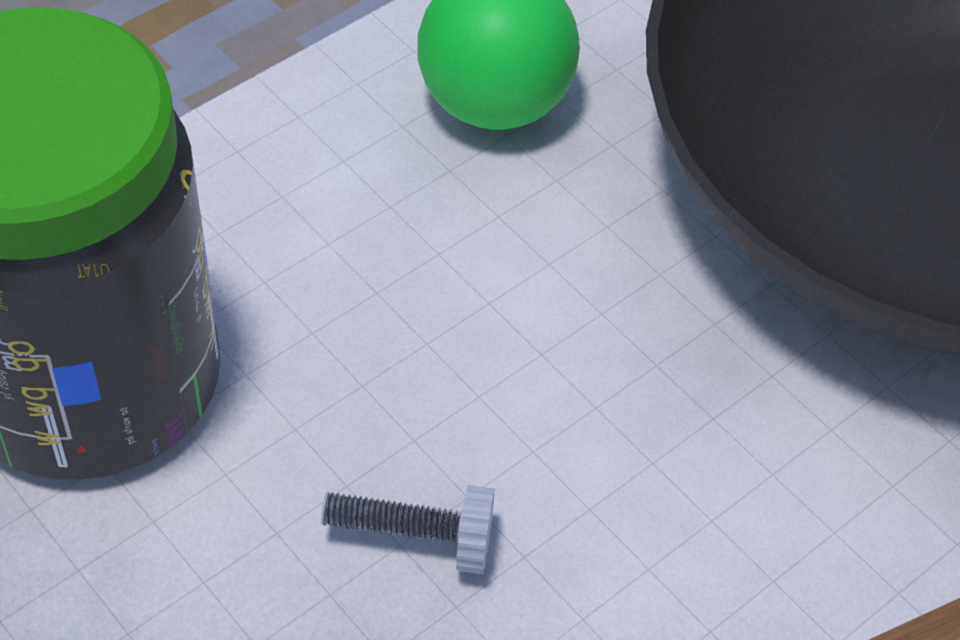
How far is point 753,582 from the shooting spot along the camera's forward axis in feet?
1.335

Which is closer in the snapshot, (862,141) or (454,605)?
(454,605)

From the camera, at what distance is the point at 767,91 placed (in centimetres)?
48.7

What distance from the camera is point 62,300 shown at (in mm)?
357

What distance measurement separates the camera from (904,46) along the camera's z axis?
1.652 feet

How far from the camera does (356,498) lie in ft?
1.324

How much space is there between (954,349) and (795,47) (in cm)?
12.3

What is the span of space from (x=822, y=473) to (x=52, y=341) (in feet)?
0.592

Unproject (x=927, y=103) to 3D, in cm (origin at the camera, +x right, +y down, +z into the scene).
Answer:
(12.2, -5.9, 49.2)

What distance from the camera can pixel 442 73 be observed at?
46.1 centimetres

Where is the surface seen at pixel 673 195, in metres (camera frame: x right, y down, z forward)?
(0.051, -0.033, 0.474)

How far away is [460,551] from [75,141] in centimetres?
12.1

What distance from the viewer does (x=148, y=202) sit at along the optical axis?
0.357m

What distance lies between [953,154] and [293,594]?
214mm

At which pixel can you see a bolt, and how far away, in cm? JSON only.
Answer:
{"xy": [421, 522], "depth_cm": 40.0}

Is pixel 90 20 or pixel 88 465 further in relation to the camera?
pixel 88 465

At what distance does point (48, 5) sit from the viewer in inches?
66.40

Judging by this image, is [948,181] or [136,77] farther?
[948,181]
